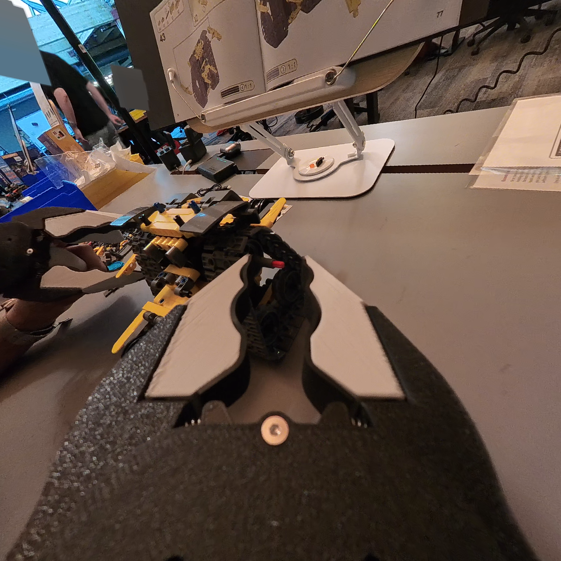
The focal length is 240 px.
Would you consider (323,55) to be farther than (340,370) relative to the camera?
Yes

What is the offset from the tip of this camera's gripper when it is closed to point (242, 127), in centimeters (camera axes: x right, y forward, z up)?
(-5.8, 20.4, 21.8)

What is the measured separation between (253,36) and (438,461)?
36.6 cm

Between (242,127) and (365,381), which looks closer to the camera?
(365,381)

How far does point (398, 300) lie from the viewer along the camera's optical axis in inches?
8.12

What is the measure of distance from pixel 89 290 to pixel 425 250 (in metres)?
0.345

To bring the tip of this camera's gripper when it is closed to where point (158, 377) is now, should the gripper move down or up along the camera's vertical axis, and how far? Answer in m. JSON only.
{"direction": "down", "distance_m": 0.042}

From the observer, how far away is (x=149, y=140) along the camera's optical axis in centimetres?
334.3

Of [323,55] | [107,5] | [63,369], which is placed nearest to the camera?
[323,55]

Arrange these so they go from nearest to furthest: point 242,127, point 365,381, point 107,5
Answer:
1. point 365,381
2. point 242,127
3. point 107,5

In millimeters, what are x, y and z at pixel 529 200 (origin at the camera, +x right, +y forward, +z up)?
(239, 226, 77)

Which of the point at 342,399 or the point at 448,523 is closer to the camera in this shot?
the point at 448,523

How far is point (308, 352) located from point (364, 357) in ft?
0.056

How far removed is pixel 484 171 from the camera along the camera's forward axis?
0.891 ft

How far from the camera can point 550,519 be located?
11.0 cm

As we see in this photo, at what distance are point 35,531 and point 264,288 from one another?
0.148 metres

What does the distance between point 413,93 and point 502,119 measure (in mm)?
2878

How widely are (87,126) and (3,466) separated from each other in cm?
292.4

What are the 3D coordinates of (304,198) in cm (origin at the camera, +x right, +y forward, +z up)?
(3.7, 37.1, 12.9)

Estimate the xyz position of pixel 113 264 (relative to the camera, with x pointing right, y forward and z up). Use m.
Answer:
(-0.310, 0.437, 0.030)

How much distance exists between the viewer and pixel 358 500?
1.66 inches

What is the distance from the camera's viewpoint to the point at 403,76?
2812 millimetres

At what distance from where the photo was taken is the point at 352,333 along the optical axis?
0.082m

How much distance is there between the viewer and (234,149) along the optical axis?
0.624 meters

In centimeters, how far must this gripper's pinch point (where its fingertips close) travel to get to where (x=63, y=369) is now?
33.8

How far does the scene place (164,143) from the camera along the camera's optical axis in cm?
324.4

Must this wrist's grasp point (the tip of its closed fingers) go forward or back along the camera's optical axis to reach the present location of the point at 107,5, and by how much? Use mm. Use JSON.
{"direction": "forward", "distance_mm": 4369}
